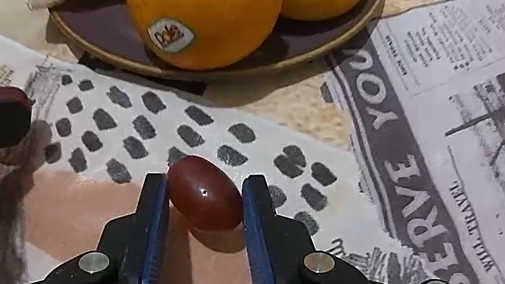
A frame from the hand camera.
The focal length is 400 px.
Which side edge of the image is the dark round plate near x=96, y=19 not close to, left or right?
right
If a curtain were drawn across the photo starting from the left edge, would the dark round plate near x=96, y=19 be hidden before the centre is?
yes
